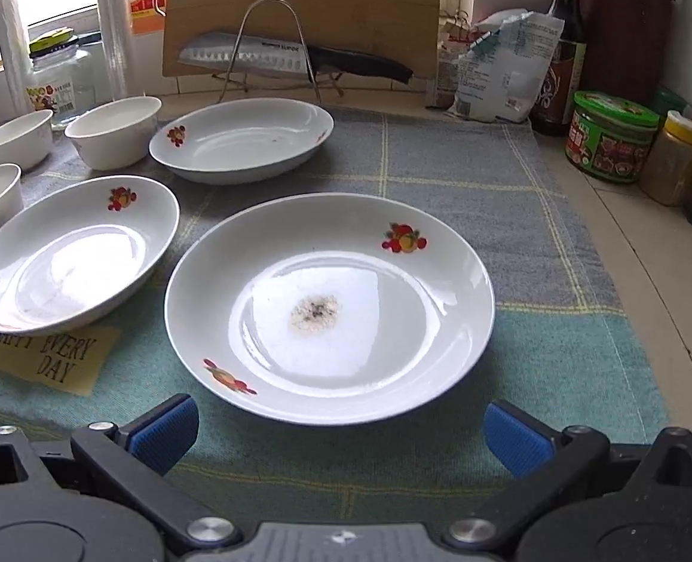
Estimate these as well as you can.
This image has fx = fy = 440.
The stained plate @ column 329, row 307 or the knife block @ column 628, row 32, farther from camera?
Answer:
the knife block
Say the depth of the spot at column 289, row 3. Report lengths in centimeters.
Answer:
~47.0 centimeters
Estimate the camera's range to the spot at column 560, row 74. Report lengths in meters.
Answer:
~0.448 meters
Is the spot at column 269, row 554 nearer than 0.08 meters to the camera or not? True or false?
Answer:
true
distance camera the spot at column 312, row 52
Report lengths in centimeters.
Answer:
~48.1 centimeters
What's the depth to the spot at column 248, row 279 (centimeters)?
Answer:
~27.8 centimeters
